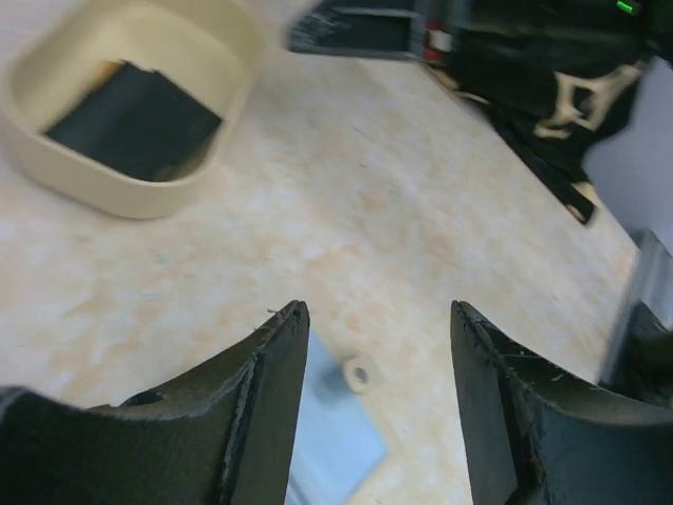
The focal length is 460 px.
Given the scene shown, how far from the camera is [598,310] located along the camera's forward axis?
1.648 feet

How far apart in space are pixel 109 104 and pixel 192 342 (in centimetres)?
14.2

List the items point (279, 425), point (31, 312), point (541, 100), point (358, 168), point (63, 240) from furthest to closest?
point (541, 100) → point (358, 168) → point (63, 240) → point (31, 312) → point (279, 425)

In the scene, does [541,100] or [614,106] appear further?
[614,106]

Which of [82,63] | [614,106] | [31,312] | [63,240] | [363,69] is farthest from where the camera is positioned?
[614,106]

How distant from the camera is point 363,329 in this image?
1.042ft

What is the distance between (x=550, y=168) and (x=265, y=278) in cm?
45.7

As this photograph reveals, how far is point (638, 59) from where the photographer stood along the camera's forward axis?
20.76 inches

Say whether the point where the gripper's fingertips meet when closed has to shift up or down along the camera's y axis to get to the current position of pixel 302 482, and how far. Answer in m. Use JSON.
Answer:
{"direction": "down", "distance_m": 0.105}

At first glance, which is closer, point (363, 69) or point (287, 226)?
point (287, 226)

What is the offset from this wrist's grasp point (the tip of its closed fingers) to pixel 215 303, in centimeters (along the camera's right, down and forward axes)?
(-8.4, 1.0, 12.4)

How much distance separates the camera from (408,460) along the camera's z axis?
28.9cm

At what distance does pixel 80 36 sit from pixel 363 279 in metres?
0.240

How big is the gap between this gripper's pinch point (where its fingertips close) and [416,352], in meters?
0.198

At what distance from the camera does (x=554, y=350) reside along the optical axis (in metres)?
0.423

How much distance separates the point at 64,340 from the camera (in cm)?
22.6

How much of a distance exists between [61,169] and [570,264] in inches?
19.73

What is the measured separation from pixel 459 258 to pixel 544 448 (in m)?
0.359

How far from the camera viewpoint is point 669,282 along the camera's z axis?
646 mm

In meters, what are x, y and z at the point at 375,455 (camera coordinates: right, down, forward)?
(0.025, 0.124, 0.277)

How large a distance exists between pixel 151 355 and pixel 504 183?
1.388 ft

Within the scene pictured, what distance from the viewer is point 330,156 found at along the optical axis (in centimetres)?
38.3

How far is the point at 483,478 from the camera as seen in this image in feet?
0.316

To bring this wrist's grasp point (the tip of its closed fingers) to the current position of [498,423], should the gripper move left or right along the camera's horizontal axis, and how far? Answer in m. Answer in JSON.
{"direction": "right", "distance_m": 0.017}

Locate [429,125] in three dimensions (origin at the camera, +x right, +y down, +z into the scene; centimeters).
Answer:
(10.2, -13.9, 48.9)

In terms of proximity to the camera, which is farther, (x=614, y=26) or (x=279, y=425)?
(x=614, y=26)

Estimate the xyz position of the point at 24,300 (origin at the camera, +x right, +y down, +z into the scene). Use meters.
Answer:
(-0.146, 0.022, 0.226)
